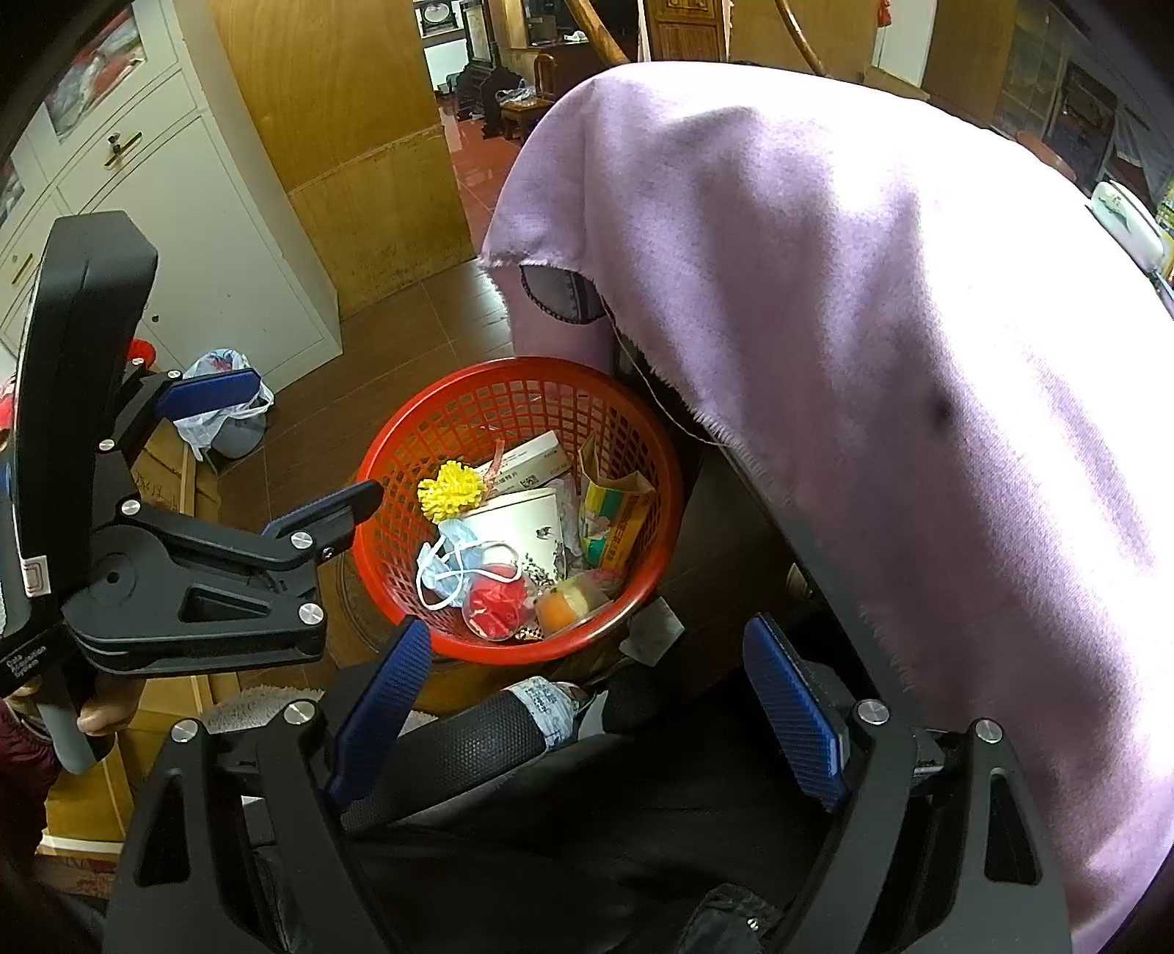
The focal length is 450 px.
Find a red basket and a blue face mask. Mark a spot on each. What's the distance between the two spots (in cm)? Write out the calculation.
Red basket: pixel (515, 398), depth ≈ 32.6 cm
Blue face mask: pixel (446, 564), depth ≈ 30.8 cm
Difference in the image plane ≈ 12.9 cm
Depth difference = 32.6 − 30.8 = 1.8 cm
Distance = √(difference in the image plane² + depth difference²) = √(12.9² + 1.8²) = 13.0 cm
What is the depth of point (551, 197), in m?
0.181
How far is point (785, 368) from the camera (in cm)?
10.5
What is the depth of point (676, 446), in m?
0.310
